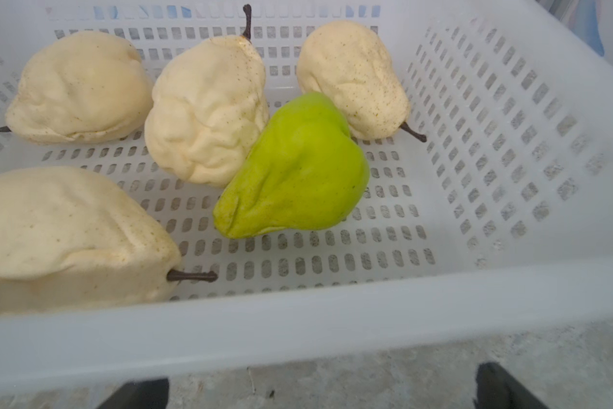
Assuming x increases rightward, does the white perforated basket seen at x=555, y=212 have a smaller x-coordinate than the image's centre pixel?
No
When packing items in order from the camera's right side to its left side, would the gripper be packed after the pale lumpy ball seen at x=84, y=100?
No
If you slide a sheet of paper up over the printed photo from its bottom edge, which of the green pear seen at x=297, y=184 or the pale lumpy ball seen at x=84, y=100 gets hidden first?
The green pear
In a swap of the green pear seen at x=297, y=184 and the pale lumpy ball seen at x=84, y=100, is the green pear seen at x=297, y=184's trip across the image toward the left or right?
Left
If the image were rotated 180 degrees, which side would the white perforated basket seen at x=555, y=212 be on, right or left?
Left
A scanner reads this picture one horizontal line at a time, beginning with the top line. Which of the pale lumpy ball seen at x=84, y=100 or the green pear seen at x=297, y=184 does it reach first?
The pale lumpy ball
